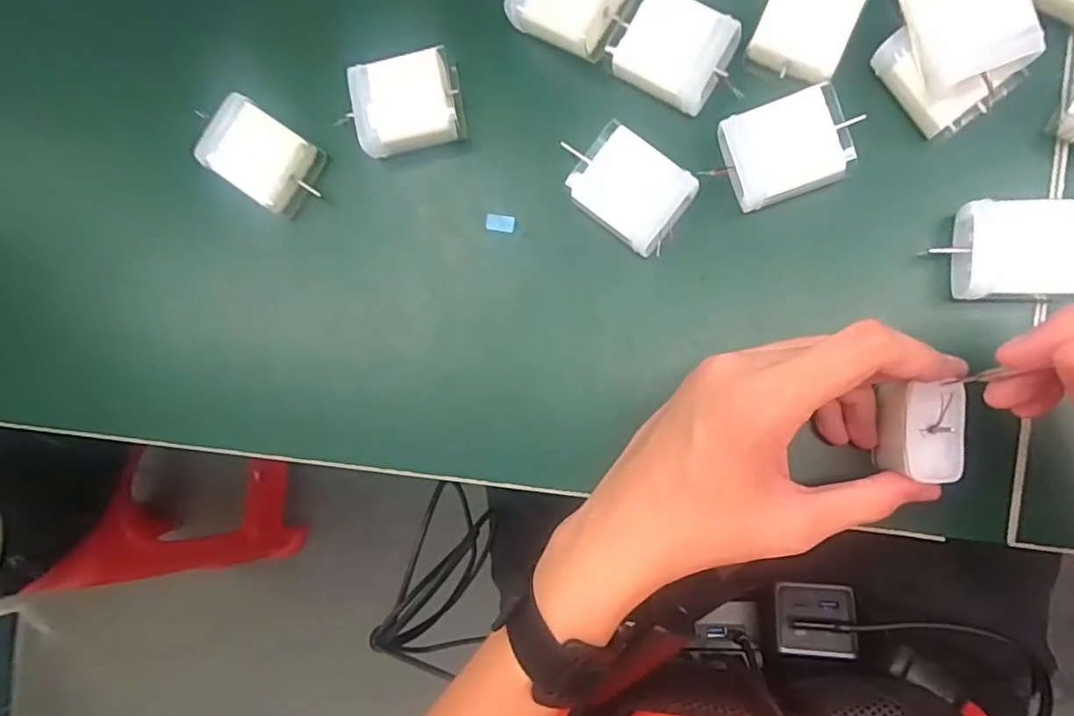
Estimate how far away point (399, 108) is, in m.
0.282
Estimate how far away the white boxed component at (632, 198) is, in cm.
27.9
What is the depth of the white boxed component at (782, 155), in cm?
26.7
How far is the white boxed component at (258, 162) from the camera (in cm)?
30.2
